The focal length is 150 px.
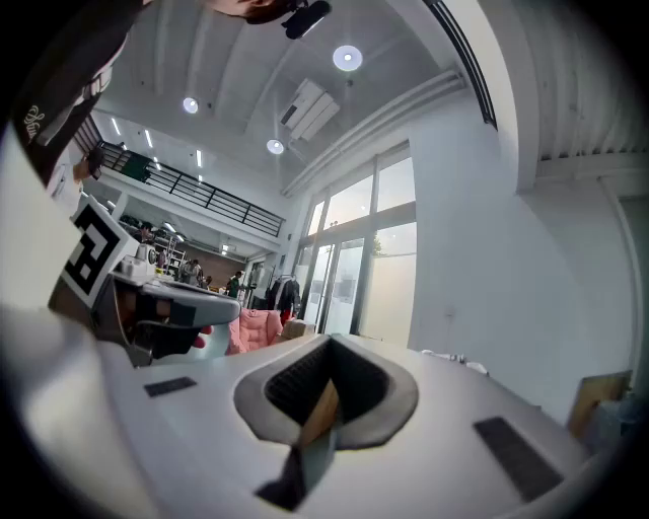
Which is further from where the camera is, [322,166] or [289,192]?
[289,192]

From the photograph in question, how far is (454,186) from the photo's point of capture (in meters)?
1.406

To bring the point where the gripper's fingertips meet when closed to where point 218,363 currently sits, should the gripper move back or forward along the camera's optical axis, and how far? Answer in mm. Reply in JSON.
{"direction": "back", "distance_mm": 51}

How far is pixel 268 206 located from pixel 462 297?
16.894 feet

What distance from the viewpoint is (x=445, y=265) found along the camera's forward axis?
131.2 centimetres

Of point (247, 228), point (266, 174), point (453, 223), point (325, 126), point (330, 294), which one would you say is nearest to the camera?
point (453, 223)

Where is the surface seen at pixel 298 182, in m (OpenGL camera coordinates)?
(-1.011, 2.366, -4.535)

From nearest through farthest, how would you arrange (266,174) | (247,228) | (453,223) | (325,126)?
(453,223), (325,126), (247,228), (266,174)

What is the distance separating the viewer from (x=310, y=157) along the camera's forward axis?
410.9cm

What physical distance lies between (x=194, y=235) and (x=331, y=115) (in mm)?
6431

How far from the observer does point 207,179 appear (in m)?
3.376

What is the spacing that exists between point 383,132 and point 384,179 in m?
1.193

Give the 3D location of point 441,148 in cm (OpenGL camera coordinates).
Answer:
(160.8, 157.1, -163.1)

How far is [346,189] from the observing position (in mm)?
3714

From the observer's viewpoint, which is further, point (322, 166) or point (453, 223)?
point (322, 166)

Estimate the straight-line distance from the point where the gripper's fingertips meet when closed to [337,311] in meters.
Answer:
2.623

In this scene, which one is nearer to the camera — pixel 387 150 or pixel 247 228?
pixel 387 150

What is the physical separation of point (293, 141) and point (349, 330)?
488.1 centimetres

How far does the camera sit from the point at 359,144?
3148 millimetres

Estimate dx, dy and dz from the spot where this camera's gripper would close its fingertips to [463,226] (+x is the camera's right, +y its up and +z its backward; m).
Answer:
(1.376, 0.365, -1.148)

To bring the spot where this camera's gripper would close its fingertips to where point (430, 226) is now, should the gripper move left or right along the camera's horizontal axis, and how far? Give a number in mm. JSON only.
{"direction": "right", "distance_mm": 1155}

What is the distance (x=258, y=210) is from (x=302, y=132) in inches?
102.83

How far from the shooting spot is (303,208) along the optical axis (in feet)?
14.901

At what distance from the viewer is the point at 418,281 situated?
1477 mm

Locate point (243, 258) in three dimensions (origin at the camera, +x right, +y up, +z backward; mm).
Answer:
(-3640, -86, -5920)

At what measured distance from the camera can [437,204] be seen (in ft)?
5.068

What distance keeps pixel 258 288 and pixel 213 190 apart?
10.133 feet
